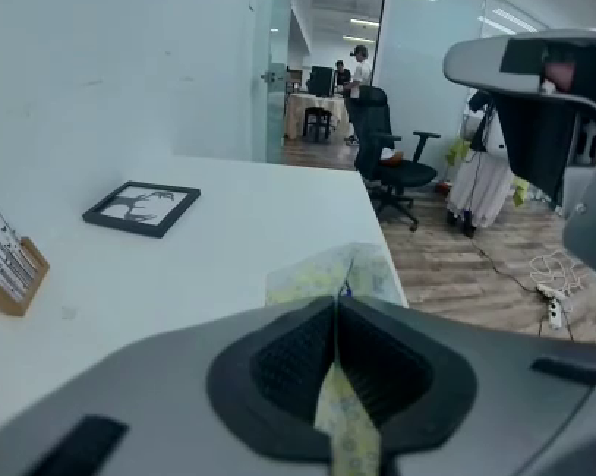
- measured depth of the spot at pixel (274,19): 0.900m.
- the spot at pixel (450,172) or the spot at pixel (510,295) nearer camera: The spot at pixel (510,295).
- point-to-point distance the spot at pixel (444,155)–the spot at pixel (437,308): 1.619m.
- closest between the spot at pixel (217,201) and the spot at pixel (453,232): The spot at pixel (217,201).
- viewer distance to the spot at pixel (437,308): 1.006m.
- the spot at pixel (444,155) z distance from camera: 1.797m.
